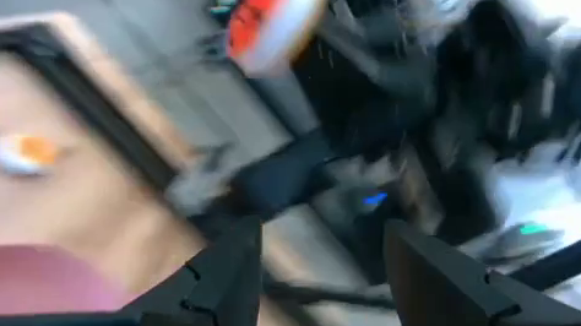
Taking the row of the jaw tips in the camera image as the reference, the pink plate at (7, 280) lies below it.
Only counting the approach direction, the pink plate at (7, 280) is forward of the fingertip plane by 19 cm.
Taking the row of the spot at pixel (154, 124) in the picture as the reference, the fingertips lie below it.
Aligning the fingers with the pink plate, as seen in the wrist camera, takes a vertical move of 15 cm down.
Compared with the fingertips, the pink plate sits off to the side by 26 cm to the left.
